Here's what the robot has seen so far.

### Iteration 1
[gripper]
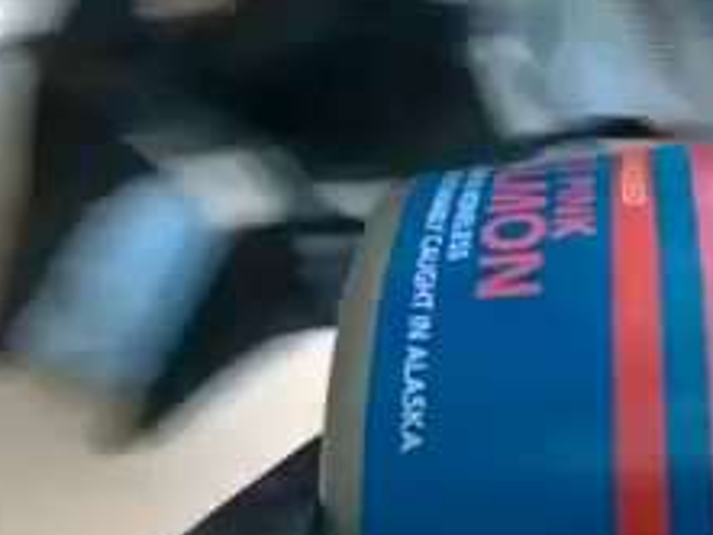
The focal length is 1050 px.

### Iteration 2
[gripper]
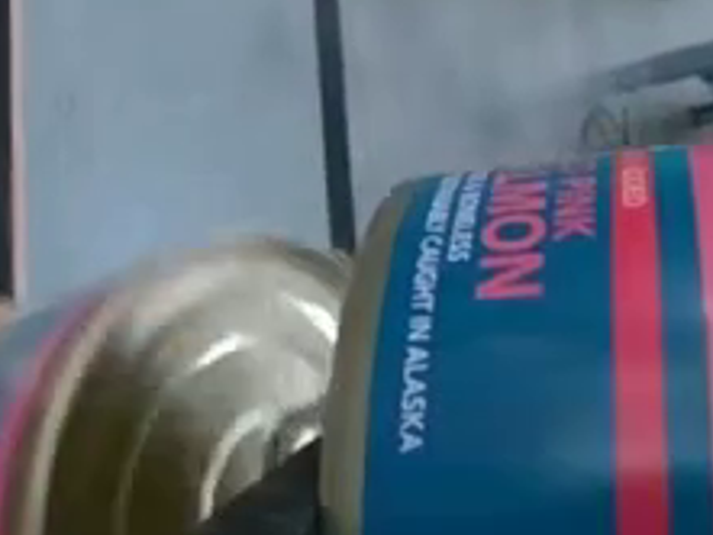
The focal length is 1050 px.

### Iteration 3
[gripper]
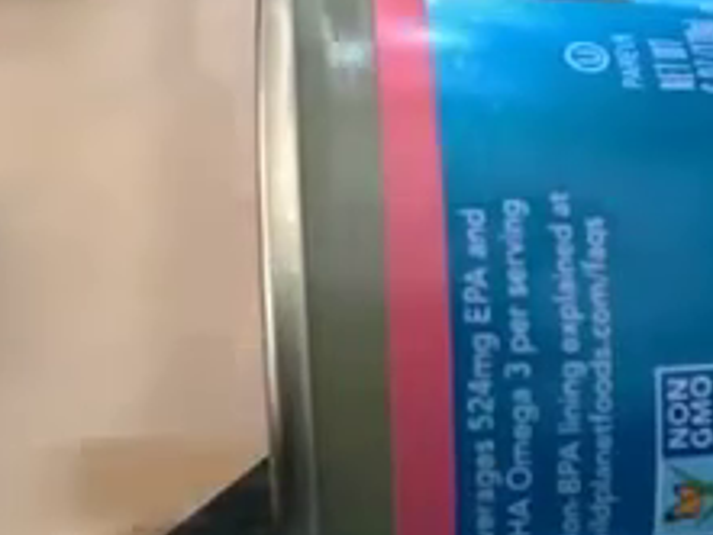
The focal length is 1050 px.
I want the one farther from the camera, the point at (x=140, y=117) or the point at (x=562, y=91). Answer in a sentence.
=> The point at (x=140, y=117) sits farther back.
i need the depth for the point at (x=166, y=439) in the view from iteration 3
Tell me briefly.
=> Approximately 43.5 cm.
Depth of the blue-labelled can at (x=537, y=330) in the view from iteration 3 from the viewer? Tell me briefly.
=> 7.4 cm from the camera.
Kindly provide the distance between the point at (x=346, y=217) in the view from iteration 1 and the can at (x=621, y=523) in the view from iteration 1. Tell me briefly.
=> ~22.6 cm
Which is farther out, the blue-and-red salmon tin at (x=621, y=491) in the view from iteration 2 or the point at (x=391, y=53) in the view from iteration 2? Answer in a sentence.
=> That would be the point at (x=391, y=53) in the view from iteration 2.
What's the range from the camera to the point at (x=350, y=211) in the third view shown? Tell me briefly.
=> About 7.5 cm.
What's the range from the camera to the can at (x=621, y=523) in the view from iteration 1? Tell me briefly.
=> About 7.6 cm from the camera.
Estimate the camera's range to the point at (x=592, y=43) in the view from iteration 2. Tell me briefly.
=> Roughly 286.9 cm.
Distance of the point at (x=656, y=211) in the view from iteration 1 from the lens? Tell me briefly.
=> 9.0 cm or so.
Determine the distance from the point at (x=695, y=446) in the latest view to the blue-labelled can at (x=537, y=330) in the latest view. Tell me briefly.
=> approx 1.5 cm
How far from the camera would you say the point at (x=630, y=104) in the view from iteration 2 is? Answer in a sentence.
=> Its depth is about 300.1 cm.
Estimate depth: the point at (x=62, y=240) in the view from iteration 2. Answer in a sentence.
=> The depth is 141.0 cm.
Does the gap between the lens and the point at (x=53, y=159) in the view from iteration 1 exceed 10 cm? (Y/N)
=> Y
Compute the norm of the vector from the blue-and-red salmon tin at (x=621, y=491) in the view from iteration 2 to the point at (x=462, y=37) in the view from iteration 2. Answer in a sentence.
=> It comes to 230.8 cm.
